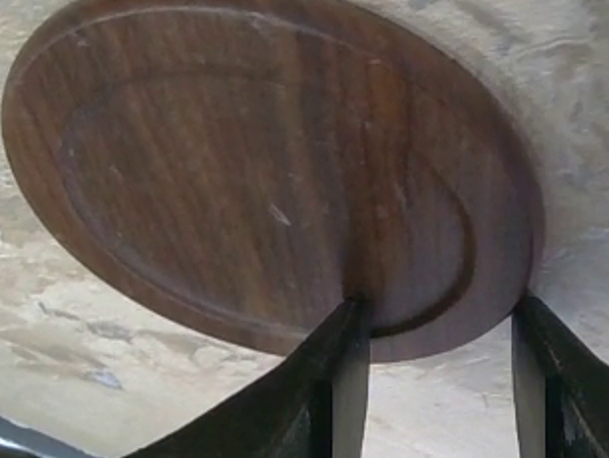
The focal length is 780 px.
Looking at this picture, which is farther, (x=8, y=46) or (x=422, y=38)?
(x=8, y=46)

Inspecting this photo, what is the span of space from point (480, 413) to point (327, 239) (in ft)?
0.252

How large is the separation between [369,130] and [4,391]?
17.6 cm

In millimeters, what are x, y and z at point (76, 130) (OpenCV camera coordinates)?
(-35, -15, 130)

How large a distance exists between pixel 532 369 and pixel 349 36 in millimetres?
50

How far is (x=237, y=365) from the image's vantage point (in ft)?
0.640

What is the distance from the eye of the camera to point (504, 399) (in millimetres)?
177

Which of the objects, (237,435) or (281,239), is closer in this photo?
(237,435)

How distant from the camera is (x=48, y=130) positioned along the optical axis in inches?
5.19

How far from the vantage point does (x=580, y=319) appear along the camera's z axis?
0.145m

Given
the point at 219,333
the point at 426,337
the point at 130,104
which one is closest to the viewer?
the point at 130,104

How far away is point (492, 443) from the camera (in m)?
0.197

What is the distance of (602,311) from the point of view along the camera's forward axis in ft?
0.462

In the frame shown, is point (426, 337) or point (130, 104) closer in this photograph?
point (130, 104)

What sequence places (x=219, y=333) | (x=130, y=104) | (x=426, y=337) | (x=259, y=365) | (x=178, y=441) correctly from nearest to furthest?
1. (x=178, y=441)
2. (x=130, y=104)
3. (x=426, y=337)
4. (x=219, y=333)
5. (x=259, y=365)

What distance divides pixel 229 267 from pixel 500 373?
0.211 feet

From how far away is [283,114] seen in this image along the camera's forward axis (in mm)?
113

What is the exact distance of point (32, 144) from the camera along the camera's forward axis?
5.36 inches

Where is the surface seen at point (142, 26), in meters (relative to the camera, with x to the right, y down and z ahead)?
(-0.021, -0.027, 0.109)

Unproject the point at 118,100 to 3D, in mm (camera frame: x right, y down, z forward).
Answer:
(-27, -19, 121)

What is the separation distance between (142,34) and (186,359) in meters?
0.107

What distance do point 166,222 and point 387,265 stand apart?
0.129ft

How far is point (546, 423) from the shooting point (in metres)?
0.089
